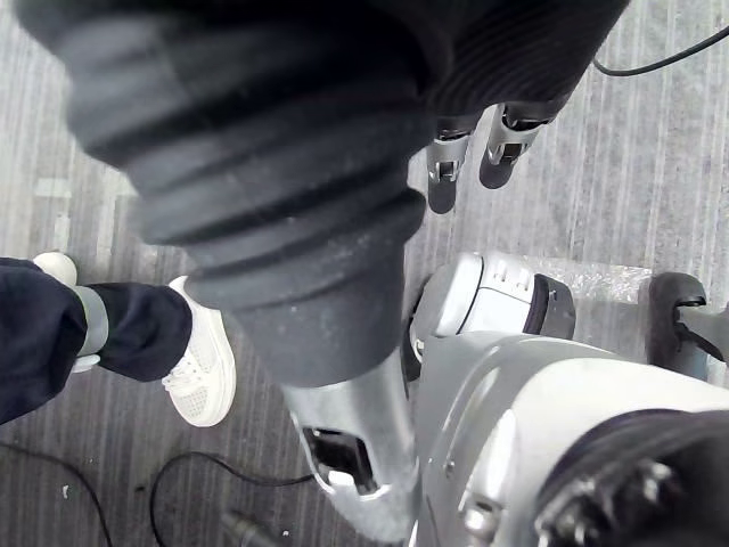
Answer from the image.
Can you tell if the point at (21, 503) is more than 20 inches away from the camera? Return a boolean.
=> true
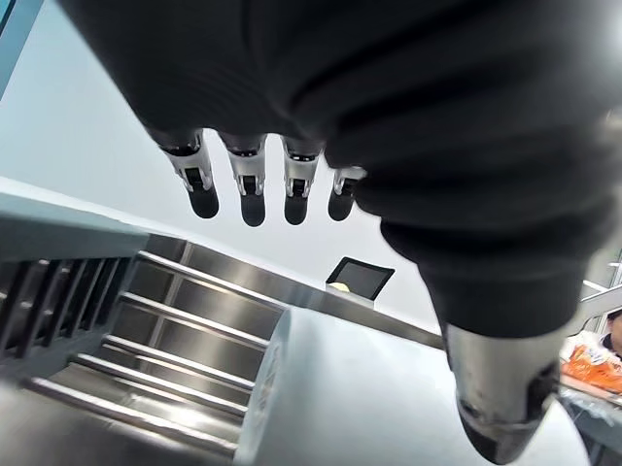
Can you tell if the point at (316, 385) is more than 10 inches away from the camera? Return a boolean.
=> false
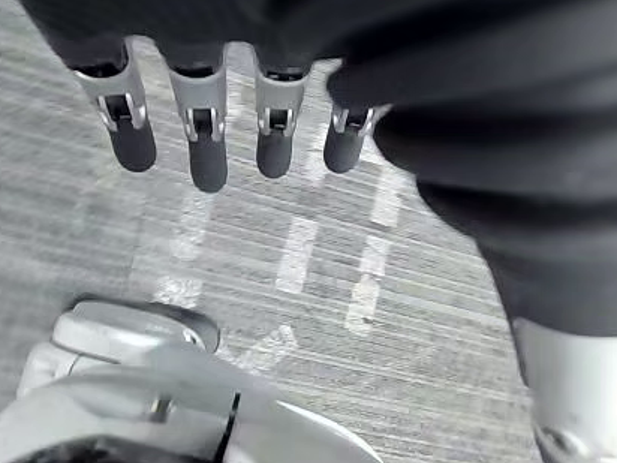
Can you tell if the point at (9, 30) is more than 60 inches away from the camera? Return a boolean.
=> false
